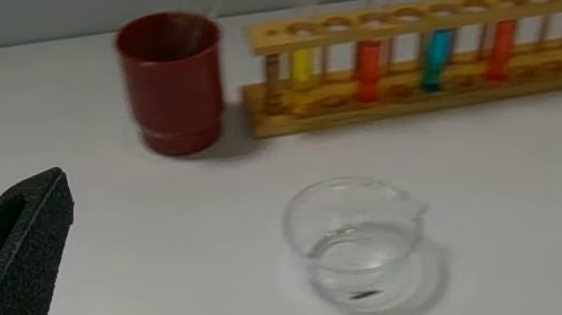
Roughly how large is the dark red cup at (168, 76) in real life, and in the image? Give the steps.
Actual span ≈ 11.1 cm
Endpoints: (166, 12), (171, 154)
Span in pixels = √((171 − 166)² + (154 − 12)²) = 142 px
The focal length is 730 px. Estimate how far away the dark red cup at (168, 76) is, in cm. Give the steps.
Depth = focal length × actual span / span in pixels = 730 × 11.1 / 142 = 57.1 cm
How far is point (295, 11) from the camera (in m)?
0.751
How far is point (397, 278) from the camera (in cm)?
47.8
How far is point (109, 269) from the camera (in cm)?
48.9
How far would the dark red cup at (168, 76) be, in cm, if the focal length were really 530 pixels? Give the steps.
Depth = focal length × actual span / span in pixels = 530 × 11.1 / 142 = 41.4 cm
